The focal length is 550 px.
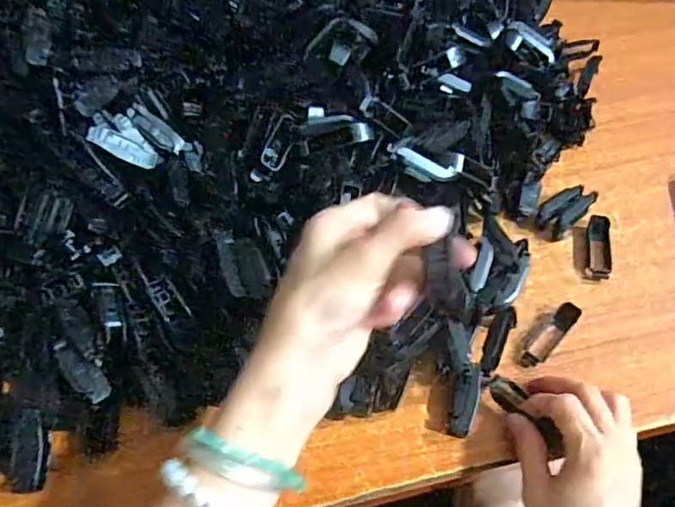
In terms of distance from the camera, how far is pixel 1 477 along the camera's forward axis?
354mm

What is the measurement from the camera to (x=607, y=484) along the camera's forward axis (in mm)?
279

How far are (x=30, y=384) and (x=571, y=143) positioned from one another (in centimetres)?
46.0

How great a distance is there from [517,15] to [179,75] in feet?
1.06

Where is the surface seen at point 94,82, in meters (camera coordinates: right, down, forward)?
(-0.183, -0.129, 0.448)

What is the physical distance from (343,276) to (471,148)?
209 mm

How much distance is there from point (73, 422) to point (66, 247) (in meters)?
0.12

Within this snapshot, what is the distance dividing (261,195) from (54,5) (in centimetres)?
24.3

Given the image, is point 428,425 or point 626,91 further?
point 626,91

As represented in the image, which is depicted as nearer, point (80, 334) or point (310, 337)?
point (310, 337)

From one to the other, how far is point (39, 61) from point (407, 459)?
40.0 centimetres

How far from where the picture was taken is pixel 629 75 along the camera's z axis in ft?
1.76

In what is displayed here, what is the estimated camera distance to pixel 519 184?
1.462ft

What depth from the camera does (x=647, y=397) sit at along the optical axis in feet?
1.17

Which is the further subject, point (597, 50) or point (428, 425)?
point (597, 50)

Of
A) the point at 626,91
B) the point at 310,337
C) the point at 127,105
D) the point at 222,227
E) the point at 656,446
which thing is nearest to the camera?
the point at 310,337

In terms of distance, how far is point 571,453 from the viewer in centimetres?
28.9

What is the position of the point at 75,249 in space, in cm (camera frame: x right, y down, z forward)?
(-17.5, -0.2, 39.0)

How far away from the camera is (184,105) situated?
18.21 inches

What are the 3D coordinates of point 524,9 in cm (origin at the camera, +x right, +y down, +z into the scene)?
(18.4, -23.8, 54.4)

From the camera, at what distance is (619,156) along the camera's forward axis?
483mm

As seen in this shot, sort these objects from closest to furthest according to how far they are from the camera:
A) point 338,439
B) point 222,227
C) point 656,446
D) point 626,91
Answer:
point 338,439 < point 222,227 < point 626,91 < point 656,446

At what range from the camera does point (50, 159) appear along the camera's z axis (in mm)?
416
